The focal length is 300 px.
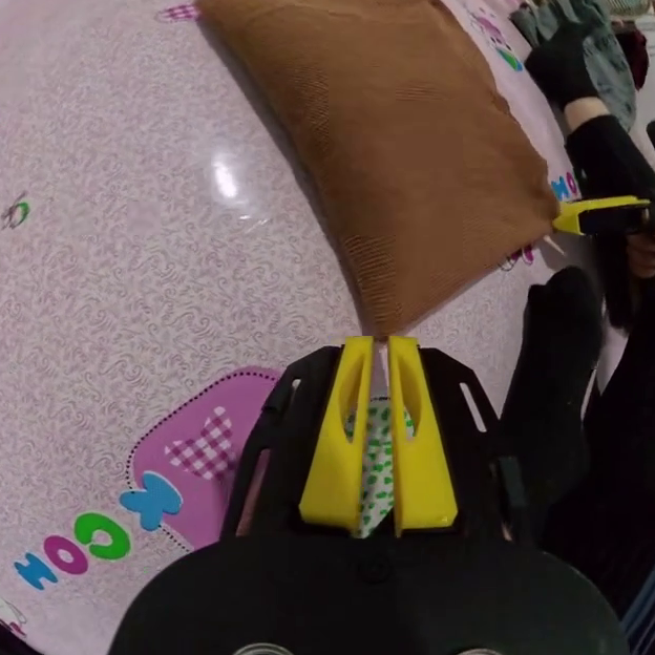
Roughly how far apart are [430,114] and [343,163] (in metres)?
0.10

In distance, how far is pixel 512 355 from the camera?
0.981ft

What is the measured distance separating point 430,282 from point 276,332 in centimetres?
12.6

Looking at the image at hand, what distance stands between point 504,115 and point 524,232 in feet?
0.47

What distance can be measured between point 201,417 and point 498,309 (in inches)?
12.01

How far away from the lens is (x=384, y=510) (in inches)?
9.32

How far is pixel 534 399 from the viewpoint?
25.3cm

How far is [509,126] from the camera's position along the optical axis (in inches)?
9.78

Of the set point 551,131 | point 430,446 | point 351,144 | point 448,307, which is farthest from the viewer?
point 551,131

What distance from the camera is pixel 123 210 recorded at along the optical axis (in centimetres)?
17.6

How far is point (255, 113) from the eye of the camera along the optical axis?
203mm

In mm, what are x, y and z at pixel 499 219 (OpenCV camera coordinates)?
(170, -112, 255)

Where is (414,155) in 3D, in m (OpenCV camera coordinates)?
(0.065, -0.138, 0.206)

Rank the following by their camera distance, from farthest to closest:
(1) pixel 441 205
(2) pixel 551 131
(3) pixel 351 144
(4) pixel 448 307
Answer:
(2) pixel 551 131, (4) pixel 448 307, (1) pixel 441 205, (3) pixel 351 144

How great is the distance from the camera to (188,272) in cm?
19.3

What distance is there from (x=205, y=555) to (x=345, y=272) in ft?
0.68

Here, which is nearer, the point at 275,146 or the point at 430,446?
the point at 430,446

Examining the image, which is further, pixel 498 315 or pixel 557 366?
pixel 498 315

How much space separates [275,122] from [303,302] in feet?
0.50

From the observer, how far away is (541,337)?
10.79 inches

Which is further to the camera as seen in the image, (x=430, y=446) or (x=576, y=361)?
(x=576, y=361)

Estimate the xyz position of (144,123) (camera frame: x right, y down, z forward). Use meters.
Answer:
(-0.147, -0.157, 0.175)

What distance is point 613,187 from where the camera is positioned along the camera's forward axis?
32.0cm
